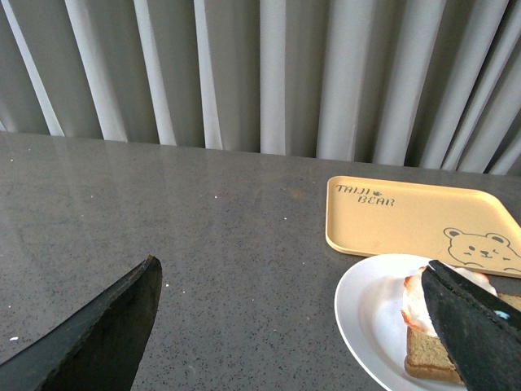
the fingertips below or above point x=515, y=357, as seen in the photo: above
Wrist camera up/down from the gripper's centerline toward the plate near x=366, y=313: down
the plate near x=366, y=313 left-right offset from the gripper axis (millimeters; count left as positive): -113
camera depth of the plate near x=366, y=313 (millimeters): 370
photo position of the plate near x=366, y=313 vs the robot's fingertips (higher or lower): lower
